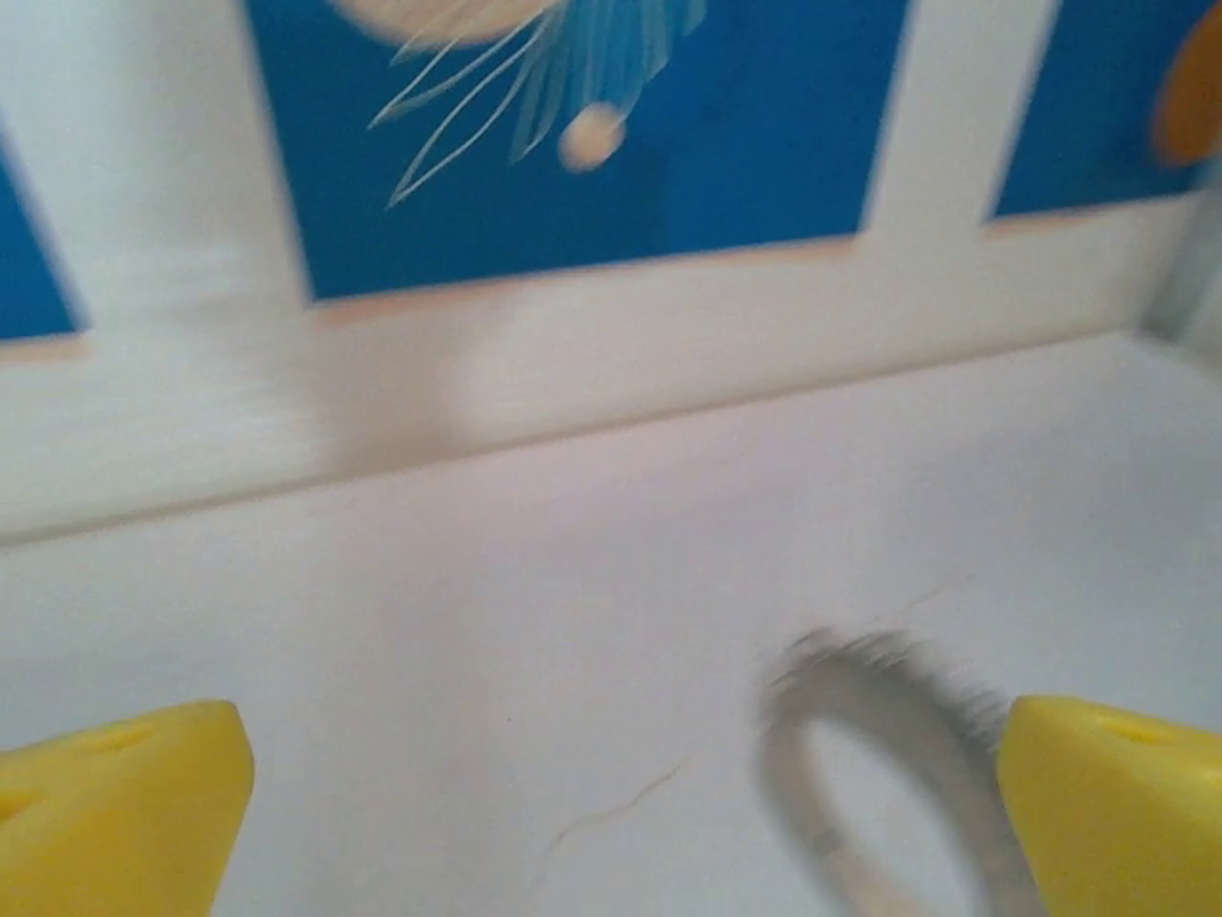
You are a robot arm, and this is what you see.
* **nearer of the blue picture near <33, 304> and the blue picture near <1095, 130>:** blue picture near <33, 304>
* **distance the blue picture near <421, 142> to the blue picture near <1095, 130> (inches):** 21.7
